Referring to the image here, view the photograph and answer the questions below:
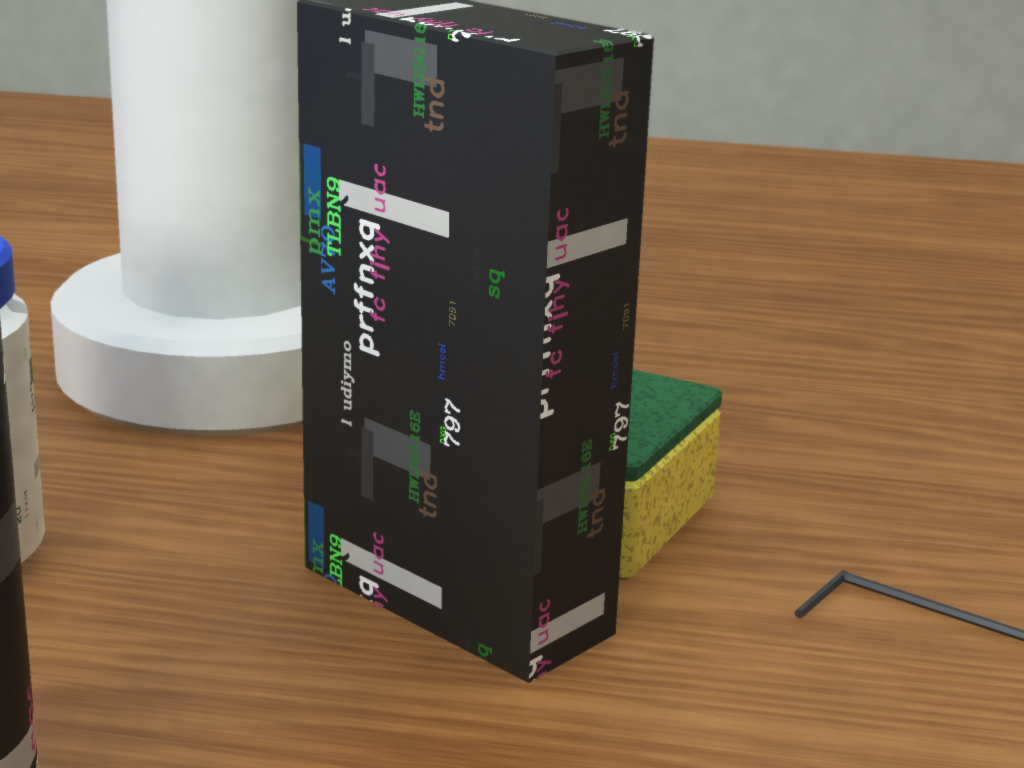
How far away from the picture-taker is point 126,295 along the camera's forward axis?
61.0 centimetres

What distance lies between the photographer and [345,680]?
17.43 inches

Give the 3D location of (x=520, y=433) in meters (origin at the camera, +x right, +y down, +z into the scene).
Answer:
(0.002, 0.012, 0.421)

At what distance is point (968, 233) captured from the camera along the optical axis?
84.5cm

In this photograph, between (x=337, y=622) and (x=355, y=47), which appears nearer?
(x=355, y=47)

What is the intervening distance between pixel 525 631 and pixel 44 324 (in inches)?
12.66

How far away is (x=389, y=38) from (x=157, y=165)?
183 mm

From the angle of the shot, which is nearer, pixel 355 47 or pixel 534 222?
pixel 534 222

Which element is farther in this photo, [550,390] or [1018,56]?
[1018,56]

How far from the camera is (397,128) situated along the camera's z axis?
42.3 centimetres

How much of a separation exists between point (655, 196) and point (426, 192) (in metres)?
0.48

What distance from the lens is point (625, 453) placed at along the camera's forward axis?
0.45 m

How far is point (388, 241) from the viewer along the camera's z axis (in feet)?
1.43

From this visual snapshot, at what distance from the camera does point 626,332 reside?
43.2cm

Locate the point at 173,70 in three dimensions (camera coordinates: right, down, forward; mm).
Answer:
(-112, -104, 560)

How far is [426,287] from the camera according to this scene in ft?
1.41

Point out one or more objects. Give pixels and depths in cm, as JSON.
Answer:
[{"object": "box", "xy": [470, 315], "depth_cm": 42.2}]

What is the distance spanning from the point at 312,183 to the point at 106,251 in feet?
1.14
